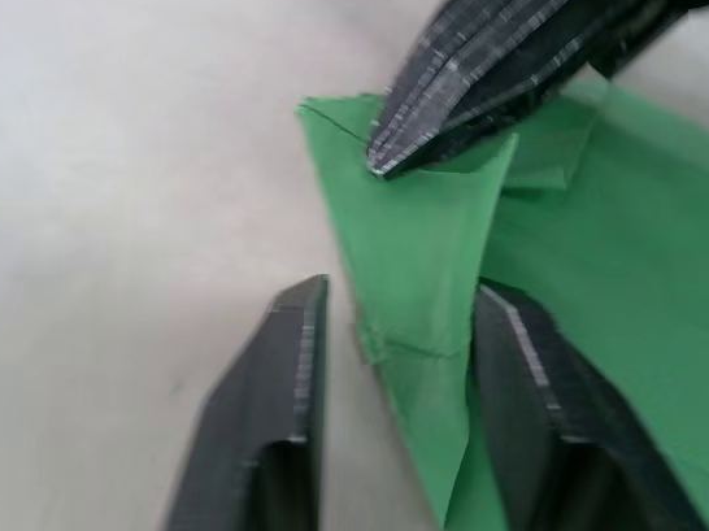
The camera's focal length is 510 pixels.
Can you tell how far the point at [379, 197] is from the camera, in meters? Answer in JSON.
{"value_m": 0.121}
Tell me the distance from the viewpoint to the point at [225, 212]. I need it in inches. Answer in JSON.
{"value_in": 4.8}
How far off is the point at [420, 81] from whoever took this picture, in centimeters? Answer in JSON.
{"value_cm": 11.4}
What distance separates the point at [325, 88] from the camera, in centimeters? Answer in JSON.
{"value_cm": 14.1}
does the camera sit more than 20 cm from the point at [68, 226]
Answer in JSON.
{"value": false}
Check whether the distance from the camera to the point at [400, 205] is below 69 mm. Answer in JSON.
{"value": false}
